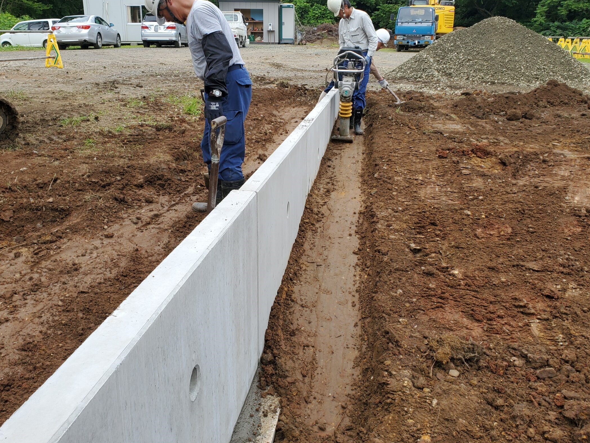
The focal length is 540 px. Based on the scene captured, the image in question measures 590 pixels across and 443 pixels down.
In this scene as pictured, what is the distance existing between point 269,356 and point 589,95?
12769mm

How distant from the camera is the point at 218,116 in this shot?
5.02 m

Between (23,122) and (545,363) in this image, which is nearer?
(545,363)

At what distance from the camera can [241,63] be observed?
16.8ft

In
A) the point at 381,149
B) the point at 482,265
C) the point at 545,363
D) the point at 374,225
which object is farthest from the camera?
the point at 381,149

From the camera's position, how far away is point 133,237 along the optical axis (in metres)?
5.05

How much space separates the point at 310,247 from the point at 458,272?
157 cm

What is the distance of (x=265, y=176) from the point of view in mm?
3743

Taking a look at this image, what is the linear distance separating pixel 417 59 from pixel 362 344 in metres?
15.8

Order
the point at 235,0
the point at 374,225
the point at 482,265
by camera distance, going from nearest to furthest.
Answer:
the point at 482,265 < the point at 374,225 < the point at 235,0

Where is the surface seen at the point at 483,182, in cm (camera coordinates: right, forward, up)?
(234, 663, 48)

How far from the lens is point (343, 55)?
30.2 feet

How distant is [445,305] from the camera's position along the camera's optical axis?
159 inches

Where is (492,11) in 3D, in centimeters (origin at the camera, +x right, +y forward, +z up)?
(1740, 4660, 1854)

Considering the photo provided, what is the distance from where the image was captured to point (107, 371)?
5.18ft

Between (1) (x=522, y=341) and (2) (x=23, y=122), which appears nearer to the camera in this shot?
(1) (x=522, y=341)

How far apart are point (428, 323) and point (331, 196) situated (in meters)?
3.32

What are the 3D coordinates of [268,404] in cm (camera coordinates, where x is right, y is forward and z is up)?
(-16, 335, -113)

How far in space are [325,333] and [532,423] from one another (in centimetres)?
165

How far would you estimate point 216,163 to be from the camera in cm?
451

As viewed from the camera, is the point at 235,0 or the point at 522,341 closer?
the point at 522,341

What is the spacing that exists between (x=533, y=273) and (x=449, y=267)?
2.17ft

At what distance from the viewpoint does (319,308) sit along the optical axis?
14.6ft
